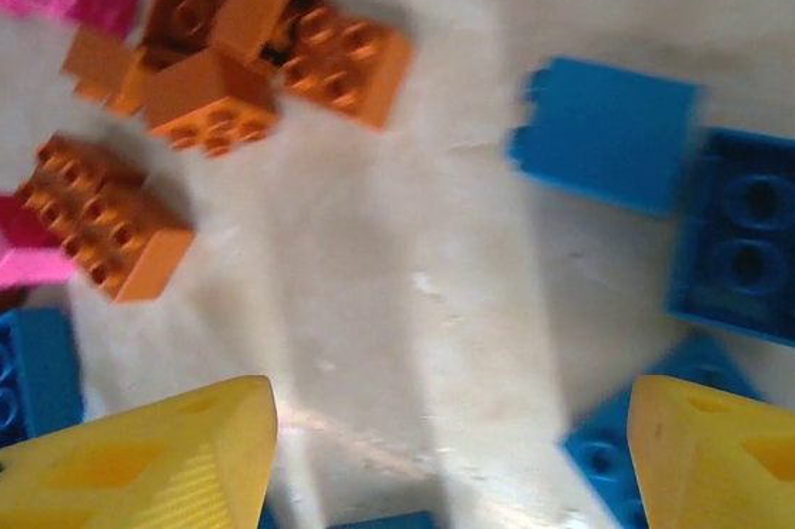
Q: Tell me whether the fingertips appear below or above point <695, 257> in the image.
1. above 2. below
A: 2
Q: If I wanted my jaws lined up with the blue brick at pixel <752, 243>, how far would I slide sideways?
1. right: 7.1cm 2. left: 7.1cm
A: 1
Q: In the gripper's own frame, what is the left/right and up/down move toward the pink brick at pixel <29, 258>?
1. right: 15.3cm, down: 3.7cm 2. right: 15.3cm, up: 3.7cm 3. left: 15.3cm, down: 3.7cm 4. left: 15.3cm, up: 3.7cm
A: 3
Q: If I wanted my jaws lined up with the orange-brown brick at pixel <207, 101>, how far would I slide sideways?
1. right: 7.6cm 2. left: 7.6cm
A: 2
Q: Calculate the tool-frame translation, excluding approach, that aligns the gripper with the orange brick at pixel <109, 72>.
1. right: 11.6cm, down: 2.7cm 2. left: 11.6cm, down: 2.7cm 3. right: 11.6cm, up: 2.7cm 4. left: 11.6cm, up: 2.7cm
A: 4
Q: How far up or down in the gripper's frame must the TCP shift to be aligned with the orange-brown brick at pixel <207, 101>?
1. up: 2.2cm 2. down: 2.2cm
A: 1
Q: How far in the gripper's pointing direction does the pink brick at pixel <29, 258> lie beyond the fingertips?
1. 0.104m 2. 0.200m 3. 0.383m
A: 1
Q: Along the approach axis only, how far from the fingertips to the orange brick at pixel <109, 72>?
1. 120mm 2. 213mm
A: 1
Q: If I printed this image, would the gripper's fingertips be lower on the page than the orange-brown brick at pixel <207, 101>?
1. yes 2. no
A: 1
